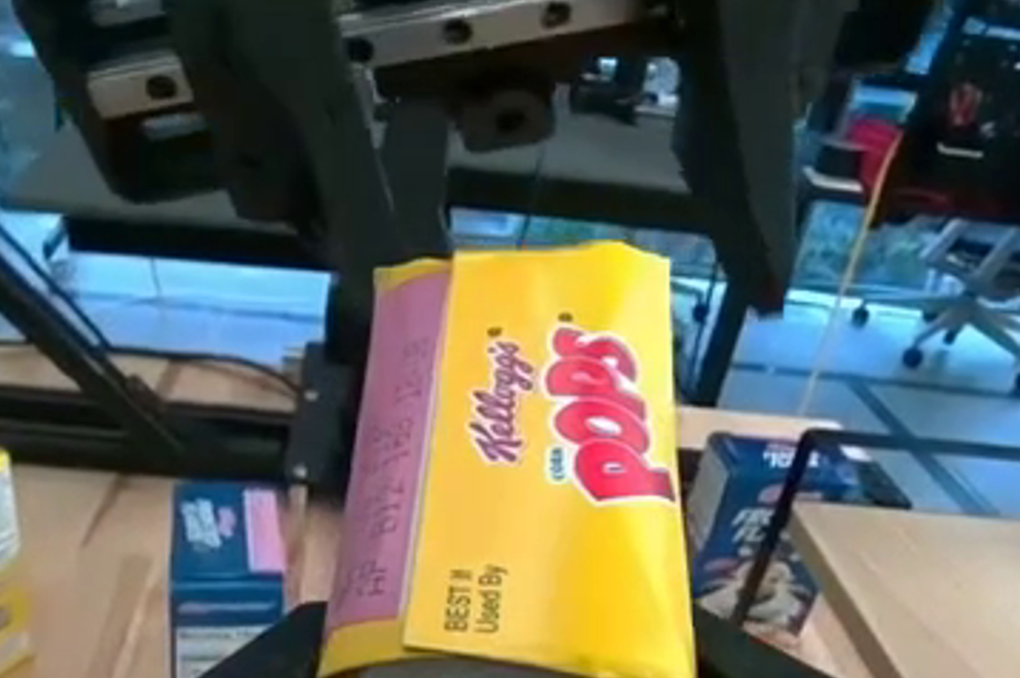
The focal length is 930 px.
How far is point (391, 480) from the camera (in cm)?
9.8
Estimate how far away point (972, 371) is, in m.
3.280
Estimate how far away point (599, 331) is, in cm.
11.0
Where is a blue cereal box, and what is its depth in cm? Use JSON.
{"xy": [229, 565], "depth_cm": 34.8}
